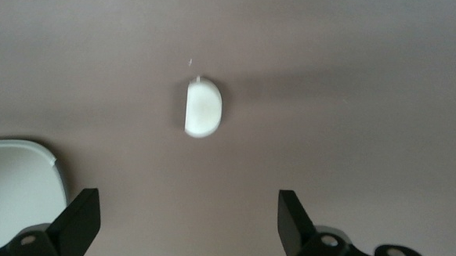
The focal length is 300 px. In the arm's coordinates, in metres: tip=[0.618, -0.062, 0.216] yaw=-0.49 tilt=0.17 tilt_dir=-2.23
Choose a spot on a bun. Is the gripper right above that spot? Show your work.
Bun: pixel (203, 108)
Going straight down, the gripper lands at: (203, 106)
Offset right in the image ≈ 0.000 m
Offset up in the image ≈ -0.002 m
Image right, in the arm's axes = (cos(yaw), sin(yaw)) = (cos(-0.49), sin(-0.49)) = (0.882, -0.471)
Image up, in the arm's axes = (-sin(yaw), cos(yaw)) = (0.471, 0.882)
Move = offset right * image right + offset up * image up = 0.000 * (0.882, -0.471) + (-0.002) * (0.471, 0.882) = (-0.001, -0.002) m
Goal = tip + move = (0.618, -0.062) + (-0.001, -0.002) = (0.617, -0.064) m
Distance to move = sqrt((-0.001)^2 + (-0.002)^2) = 0.002 m
Lined up (within 0.02 m)? 0.002 < 0.02, so yes
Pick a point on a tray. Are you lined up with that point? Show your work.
Tray: pixel (1, 188)
Going straight down, the gripper lands at: (203, 106)
Offset right in the image ≈ -0.244 m
Offset up in the image ≈ -0.094 m
Image right, in the arm's axes = (cos(yaw), sin(yaw)) = (cos(-0.49), sin(-0.49)) = (0.882, -0.471)
Image up, in the arm's axes = (-sin(yaw), cos(yaw)) = (0.471, 0.882)
Move = offset right * image right + offset up * image up = -0.244 * (0.882, -0.471) + (-0.094) * (0.471, 0.882) = (-0.259, 0.032) m
Goal = tip + move = (0.618, -0.062) + (-0.259, 0.032) = (0.359, -0.030) m
Distance to move = sqrt((-0.259)^2 + 0.032^2) = 0.261 m
Lined up (within 0.02 m)? 0.261 >= 0.02, so no
